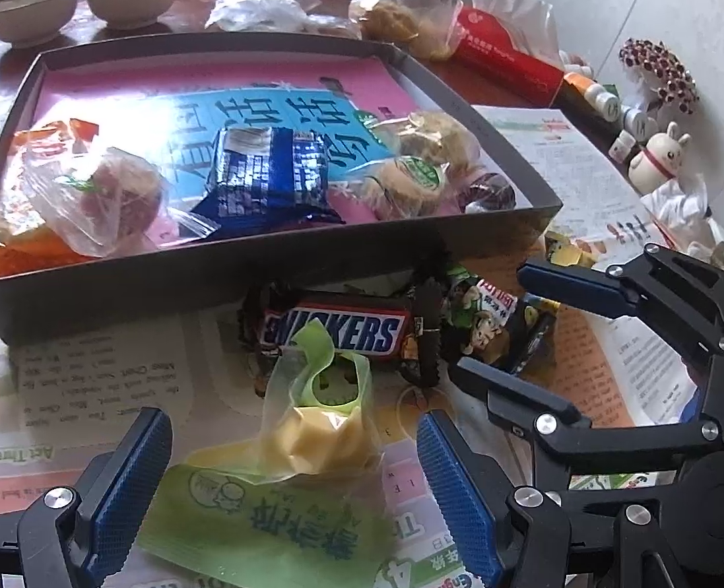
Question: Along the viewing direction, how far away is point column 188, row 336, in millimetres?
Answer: 147 millimetres

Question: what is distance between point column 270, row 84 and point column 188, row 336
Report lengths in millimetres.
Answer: 212 millimetres

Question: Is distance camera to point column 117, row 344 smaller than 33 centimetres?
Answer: yes

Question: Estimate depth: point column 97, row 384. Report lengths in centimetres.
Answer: 12.3 centimetres

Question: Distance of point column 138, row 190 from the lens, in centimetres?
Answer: 12.6 centimetres

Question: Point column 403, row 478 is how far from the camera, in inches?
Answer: 5.6 inches

